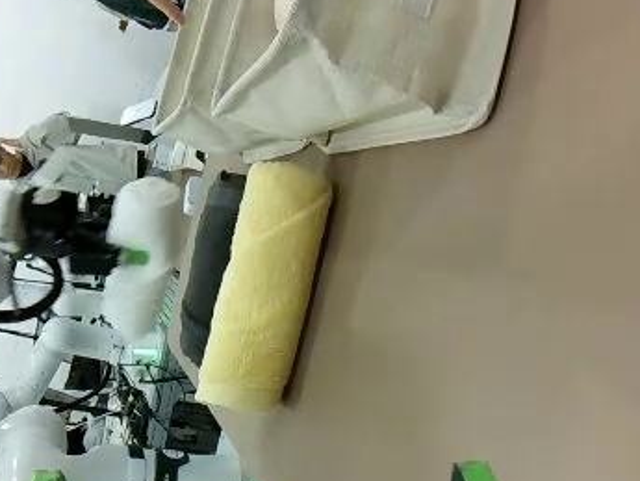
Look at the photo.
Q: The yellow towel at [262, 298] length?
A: about 21.1 cm
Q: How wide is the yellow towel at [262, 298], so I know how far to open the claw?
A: about 7.4 cm
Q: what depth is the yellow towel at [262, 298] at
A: about 55.6 cm
